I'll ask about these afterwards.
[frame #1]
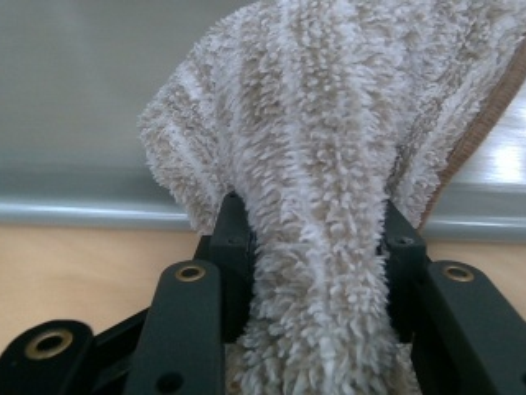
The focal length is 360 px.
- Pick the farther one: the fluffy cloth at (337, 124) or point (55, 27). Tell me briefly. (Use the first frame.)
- point (55, 27)
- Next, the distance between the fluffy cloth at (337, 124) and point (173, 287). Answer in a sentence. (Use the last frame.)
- I'd say 4.9 centimetres.
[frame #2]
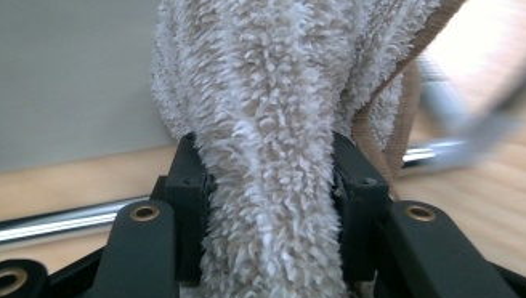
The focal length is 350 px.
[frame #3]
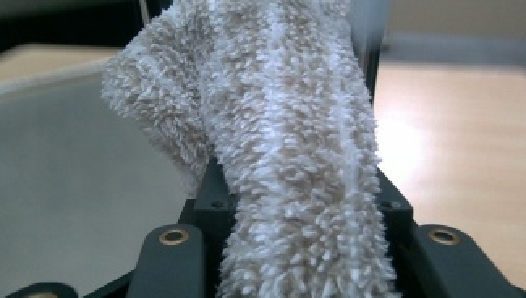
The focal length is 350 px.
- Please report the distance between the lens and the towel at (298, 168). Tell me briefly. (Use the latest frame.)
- Somewhere near 7.2 centimetres.
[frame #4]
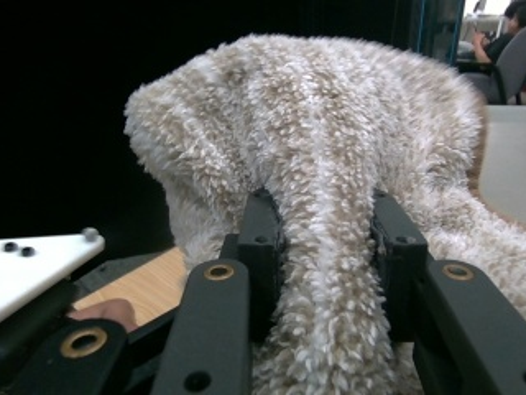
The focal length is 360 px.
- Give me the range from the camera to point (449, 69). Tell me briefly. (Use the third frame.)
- About 46.2 centimetres.
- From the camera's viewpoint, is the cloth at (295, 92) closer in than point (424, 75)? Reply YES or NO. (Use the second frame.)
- YES
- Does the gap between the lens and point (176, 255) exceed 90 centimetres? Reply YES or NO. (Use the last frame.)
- NO
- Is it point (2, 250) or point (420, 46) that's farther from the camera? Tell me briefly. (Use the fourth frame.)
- point (420, 46)
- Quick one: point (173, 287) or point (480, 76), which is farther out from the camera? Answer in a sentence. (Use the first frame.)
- Point (480, 76) is the more distant one.
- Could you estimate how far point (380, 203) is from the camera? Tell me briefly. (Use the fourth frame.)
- Close to 8.9 centimetres.
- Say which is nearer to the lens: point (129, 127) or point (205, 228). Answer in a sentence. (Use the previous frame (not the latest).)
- Point (205, 228) is closer to the camera.
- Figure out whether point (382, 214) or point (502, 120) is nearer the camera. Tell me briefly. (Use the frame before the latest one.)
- point (382, 214)
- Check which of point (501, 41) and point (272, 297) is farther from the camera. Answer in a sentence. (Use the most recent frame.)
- Point (501, 41), it's more distant.
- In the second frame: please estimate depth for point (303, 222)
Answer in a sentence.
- It's 7.3 centimetres away.
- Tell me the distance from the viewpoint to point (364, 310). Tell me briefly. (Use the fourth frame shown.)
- Maybe 7.4 centimetres.
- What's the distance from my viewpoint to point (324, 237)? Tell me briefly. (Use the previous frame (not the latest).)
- About 6.7 centimetres from the camera.
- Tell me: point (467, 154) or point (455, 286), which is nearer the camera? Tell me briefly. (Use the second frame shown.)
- Closer: point (455, 286)
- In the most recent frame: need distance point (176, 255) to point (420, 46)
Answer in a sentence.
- That's roughly 146.2 centimetres.
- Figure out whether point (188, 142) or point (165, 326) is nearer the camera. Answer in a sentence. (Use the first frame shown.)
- Point (165, 326) is the nearer one.
